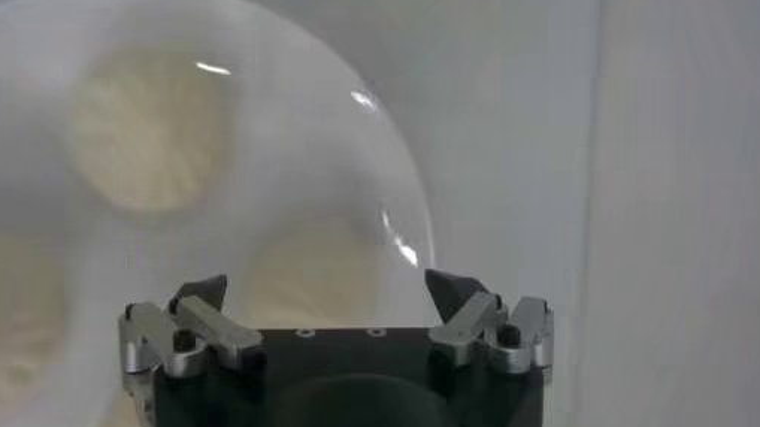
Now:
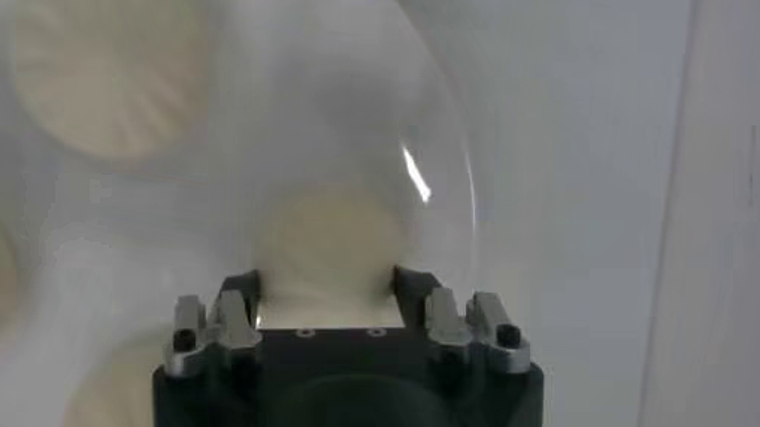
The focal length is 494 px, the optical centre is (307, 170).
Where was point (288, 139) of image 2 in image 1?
[289, 195]
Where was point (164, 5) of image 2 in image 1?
[196, 90]
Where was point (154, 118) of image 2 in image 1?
[184, 178]
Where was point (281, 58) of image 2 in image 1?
[284, 132]
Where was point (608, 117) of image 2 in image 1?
[537, 177]
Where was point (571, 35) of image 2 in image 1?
[505, 112]
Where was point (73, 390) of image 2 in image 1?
[110, 408]
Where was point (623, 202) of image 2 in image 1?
[552, 245]
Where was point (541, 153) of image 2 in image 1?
[486, 206]
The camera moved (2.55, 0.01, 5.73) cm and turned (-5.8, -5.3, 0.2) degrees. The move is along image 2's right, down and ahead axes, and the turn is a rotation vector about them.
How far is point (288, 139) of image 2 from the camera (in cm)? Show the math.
Same point in image 1: (289, 195)
Lens distortion: small
With the camera's turn undone = (289, 195) rotated by (5.8, 5.3, -0.2) degrees = (335, 145)
Parallax in x = 335 − 288 = 47 px
Pixels from centre = 335 − 307 = 28 px
Depth = (focal length × move right − pixels from centre × move ahead) ÷ parallax = (494 × 2.55 − 28 × 5.73) ÷ 47 = (1259.7 − 160.44) ÷ 47 = 1099.26 ÷ 47 = 23.4 cm
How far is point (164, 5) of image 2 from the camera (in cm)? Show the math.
Same point in image 1: (196, 90)
Lens distortion: small
With the camera's turn undone = (196, 90) rotated by (5.8, 5.3, -0.2) degrees = (241, 40)
Parallax in x = 241 − 164 = 77 px
Pixels from centre = 241 − 307 = -66 px
Depth = (focal length × move right − pixels from centre × move ahead) ÷ parallax = (494 × 2.55 − (-66) × 5.73) ÷ 77 = (1259.7 − (-378.18)) ÷ 77 = 1637.88 ÷ 77 = 21.3 cm
